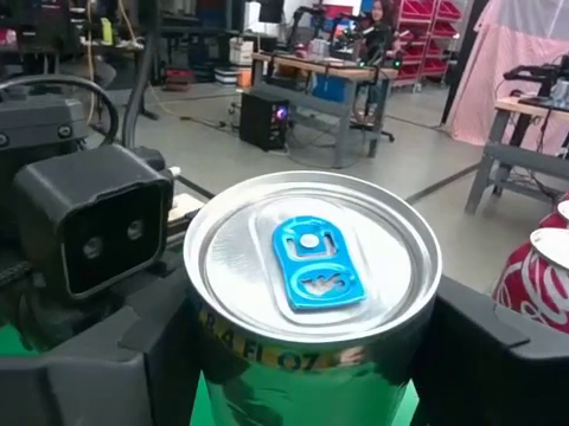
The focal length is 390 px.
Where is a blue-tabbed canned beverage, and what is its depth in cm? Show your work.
Pixel: (314, 266)
Edges: (197, 298), (433, 298)
Span in pixels = 433 − 197 = 236 px
Physical span ≈ 4.4 cm
Depth = focal length × physical span ÷ span in pixels = 390 × 4.4 ÷ 236 = 7.3 cm
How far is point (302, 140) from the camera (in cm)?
391.1
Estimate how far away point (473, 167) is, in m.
3.642
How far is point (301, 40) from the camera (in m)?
3.816
